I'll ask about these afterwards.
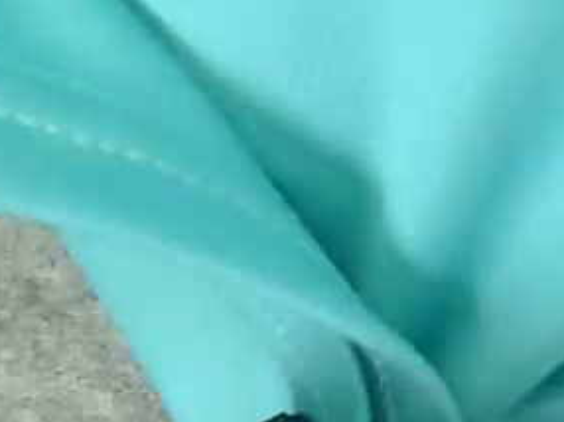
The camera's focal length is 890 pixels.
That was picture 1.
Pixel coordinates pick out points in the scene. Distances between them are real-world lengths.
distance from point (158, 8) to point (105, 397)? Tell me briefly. 7.4 cm
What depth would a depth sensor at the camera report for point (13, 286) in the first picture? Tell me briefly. Somewhere near 15.1 cm.
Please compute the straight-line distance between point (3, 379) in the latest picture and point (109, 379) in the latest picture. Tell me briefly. Estimated: 1.9 cm.
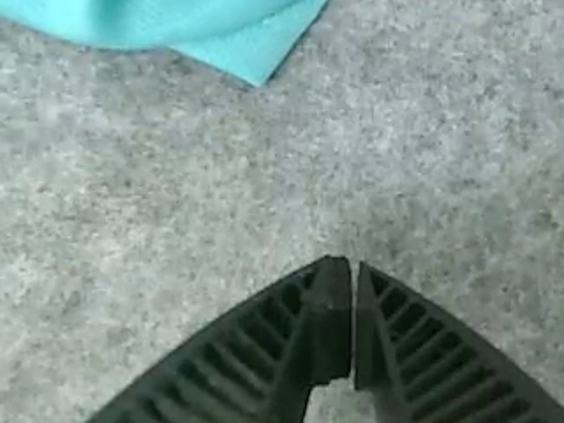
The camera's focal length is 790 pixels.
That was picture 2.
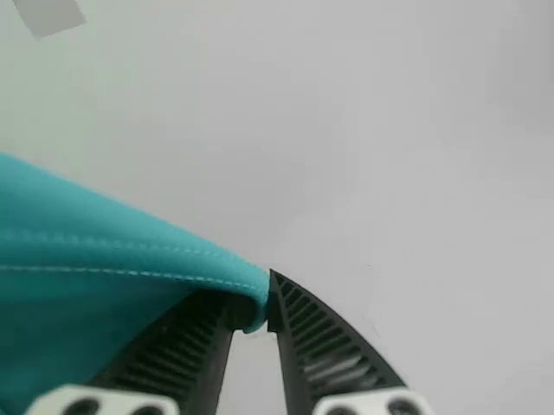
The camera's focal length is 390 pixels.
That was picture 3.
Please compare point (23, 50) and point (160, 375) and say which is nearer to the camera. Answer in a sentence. Point (160, 375) is closer.
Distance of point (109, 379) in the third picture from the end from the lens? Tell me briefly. 15.6 cm.
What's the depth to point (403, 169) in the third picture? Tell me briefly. Maybe 43.7 cm.
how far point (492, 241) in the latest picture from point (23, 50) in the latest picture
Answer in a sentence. That's roughly 55.6 cm.
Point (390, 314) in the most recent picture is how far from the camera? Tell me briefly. About 45.7 cm from the camera.
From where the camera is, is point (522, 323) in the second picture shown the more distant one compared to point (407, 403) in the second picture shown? Yes
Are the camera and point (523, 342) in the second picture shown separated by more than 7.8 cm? Yes
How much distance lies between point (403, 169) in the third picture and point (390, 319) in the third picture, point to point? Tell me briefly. About 17.6 cm, straight-line.
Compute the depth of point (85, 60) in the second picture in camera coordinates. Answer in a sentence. Point (85, 60) in the second picture sits about 14.5 cm away.
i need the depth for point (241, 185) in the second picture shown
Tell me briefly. Roughly 14.0 cm.
